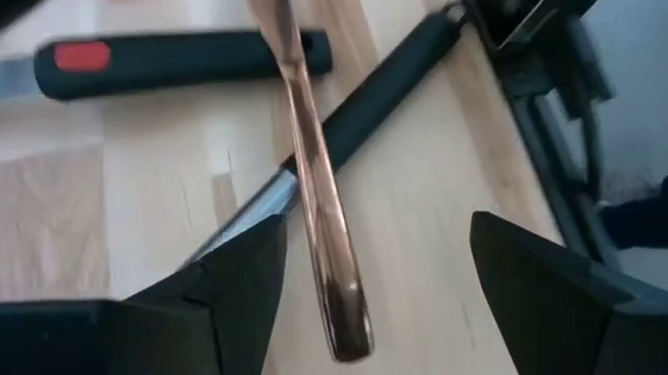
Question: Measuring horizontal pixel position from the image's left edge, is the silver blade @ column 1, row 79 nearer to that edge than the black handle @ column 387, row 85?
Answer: yes

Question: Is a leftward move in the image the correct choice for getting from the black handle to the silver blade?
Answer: yes

